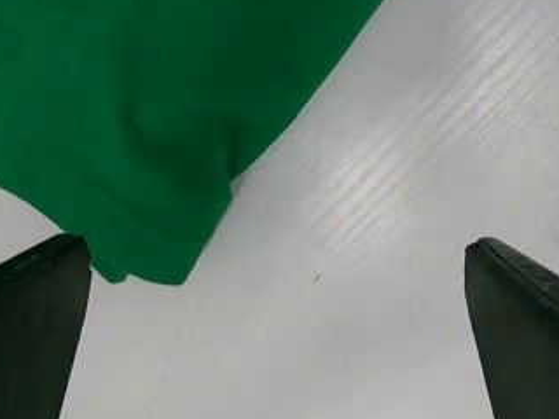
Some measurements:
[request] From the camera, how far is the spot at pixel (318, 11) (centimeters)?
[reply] It's 19.2 centimeters away.
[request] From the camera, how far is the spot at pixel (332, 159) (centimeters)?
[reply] It's 21.8 centimeters away.
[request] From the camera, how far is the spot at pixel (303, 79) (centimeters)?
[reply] It's 20.4 centimeters away.
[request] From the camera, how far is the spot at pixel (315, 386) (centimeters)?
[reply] It's 26.5 centimeters away.
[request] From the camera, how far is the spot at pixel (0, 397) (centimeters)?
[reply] It's 10.9 centimeters away.
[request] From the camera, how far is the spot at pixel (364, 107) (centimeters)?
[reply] It's 20.9 centimeters away.
